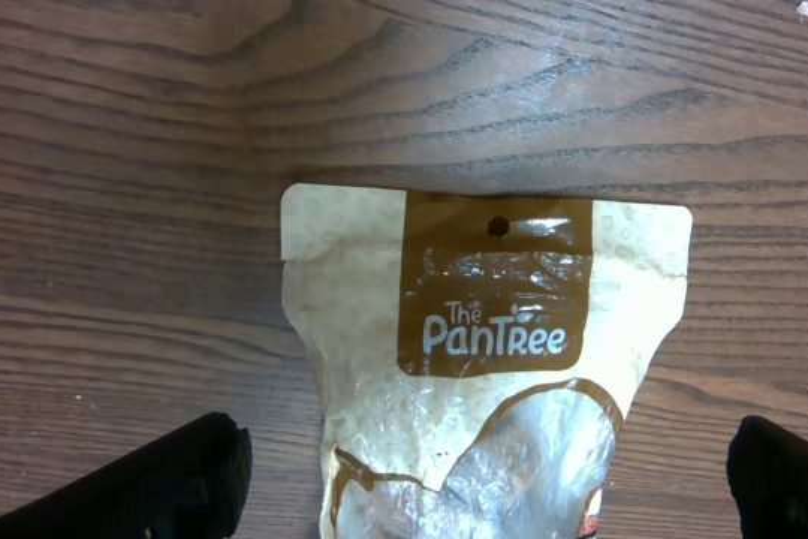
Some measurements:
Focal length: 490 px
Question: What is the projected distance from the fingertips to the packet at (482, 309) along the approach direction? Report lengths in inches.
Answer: 3.1

